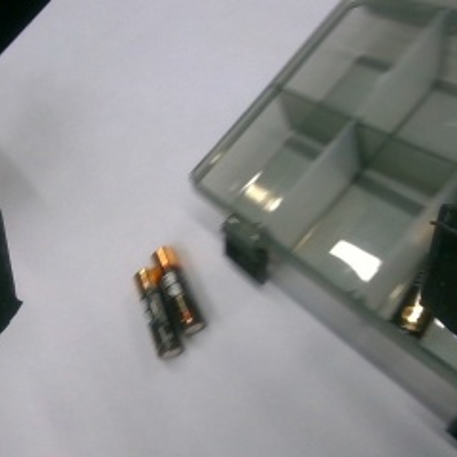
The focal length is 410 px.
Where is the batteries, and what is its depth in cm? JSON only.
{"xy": [168, 303], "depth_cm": 21.6}
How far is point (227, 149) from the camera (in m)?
0.208
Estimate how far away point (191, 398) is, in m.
0.201
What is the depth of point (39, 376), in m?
0.249
